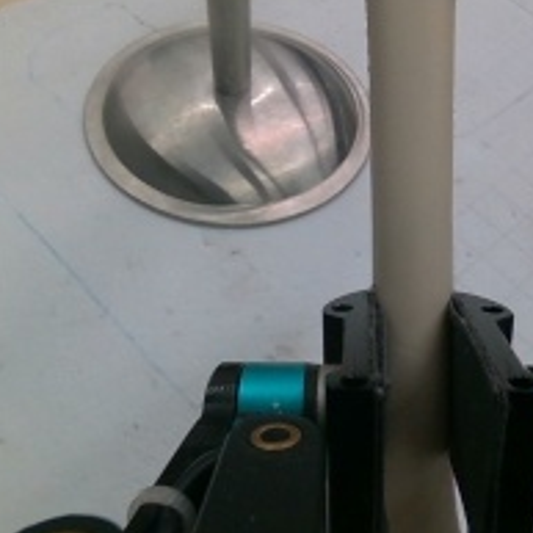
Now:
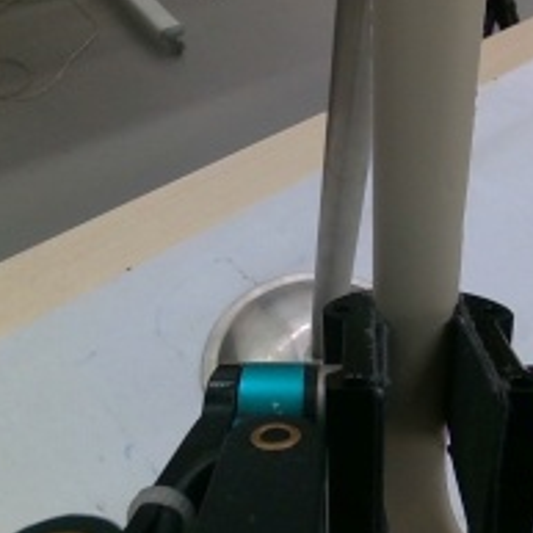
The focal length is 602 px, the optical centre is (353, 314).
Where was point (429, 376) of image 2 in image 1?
moved
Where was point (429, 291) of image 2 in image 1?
moved
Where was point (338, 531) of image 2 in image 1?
on the gripper
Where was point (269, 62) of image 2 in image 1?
out of view
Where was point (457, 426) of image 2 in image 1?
on the gripper
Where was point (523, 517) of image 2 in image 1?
on the gripper
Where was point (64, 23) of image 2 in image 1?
out of view
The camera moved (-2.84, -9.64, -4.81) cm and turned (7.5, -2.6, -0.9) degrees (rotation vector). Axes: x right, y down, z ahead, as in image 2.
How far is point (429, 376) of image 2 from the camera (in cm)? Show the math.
In image 1: it moved, so can't triangulate
Estimated depth ≈ 10.2 cm
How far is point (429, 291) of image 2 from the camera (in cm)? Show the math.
In image 1: it moved, so can't triangulate
Estimated depth ≈ 9.6 cm
